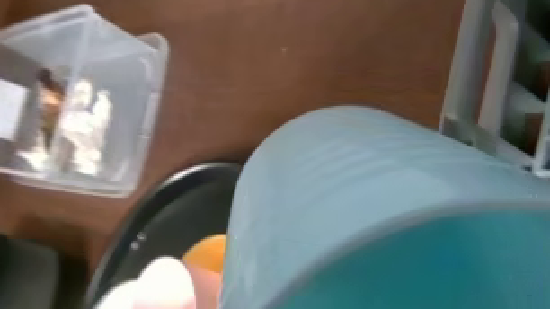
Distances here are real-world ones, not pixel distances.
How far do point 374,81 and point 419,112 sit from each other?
4.9cm

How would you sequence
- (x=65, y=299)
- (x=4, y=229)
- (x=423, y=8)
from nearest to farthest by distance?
(x=423, y=8) < (x=65, y=299) < (x=4, y=229)

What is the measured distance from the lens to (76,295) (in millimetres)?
626

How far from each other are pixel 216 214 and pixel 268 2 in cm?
20.5

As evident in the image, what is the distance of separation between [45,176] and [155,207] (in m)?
0.206

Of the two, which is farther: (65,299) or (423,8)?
(65,299)

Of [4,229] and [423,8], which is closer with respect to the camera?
[423,8]

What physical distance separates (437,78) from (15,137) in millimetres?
623

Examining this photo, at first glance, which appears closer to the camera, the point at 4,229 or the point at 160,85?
the point at 160,85

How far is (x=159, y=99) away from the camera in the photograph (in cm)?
63.1

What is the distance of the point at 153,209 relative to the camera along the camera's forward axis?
0.571 m

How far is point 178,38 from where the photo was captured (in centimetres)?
63.9

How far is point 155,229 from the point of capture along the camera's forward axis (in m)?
0.570

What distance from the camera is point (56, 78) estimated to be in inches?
30.32

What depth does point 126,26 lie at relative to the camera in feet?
2.380

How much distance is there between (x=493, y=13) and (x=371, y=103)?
0.503 ft

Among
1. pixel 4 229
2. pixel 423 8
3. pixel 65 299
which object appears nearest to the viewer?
pixel 423 8

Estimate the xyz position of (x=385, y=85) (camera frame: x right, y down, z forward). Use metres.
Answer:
(0.079, -0.051, 0.440)

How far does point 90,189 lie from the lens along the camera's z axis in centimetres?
66.9

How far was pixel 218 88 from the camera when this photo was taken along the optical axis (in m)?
0.569

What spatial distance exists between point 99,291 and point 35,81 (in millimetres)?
371

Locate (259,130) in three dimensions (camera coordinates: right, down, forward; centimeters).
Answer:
(-1.5, -2.1, 51.6)

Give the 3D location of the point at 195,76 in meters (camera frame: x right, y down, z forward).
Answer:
(-0.084, -0.081, 0.600)
